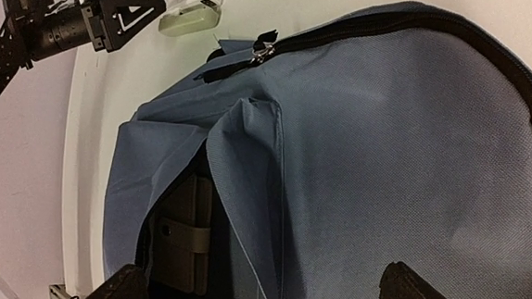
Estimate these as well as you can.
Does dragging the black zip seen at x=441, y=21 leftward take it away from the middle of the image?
No.
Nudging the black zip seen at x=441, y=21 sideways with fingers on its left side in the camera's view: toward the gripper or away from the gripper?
Away from the gripper.
